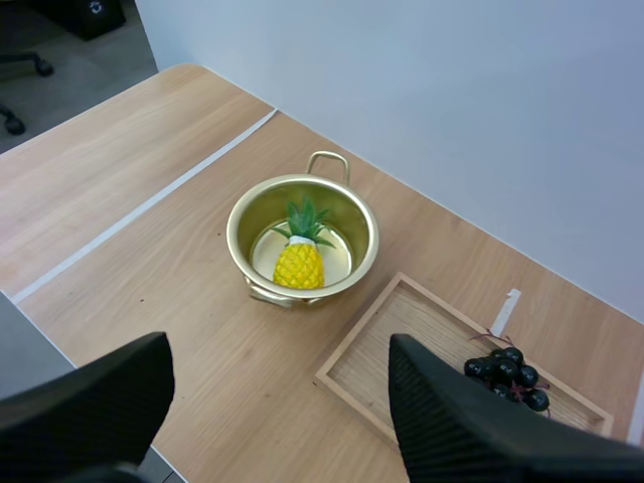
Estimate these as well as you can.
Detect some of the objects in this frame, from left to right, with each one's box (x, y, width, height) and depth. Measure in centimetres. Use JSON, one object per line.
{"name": "black office chair", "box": [0, 52, 54, 83], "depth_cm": 147.5}
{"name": "gold metal pot", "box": [226, 151, 153, 157], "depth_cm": 47.9}
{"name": "yellow toy pineapple", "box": [272, 197, 61, 92], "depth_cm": 41.7}
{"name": "wooden tray", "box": [316, 274, 297, 170], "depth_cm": 40.7}
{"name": "black grape bunch", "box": [464, 338, 85, 77], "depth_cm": 37.5}

